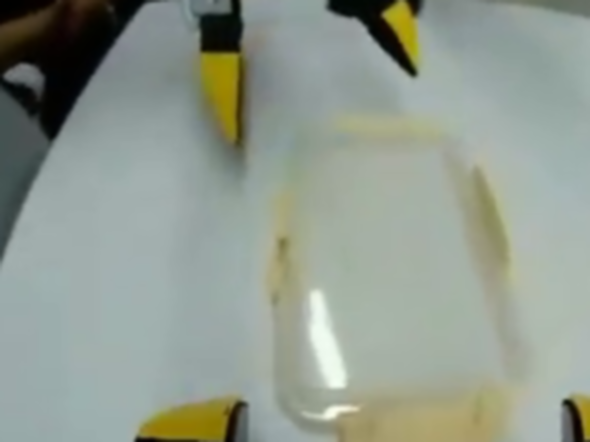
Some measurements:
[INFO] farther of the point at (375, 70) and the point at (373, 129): point at (375, 70)
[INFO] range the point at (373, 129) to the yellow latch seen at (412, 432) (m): 0.194
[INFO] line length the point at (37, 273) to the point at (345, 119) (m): 0.220
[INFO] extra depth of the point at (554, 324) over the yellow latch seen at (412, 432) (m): 0.025
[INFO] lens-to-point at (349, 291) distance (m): 0.200
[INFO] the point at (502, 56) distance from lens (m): 0.362
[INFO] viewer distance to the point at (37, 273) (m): 0.212
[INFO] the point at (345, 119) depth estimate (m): 0.289
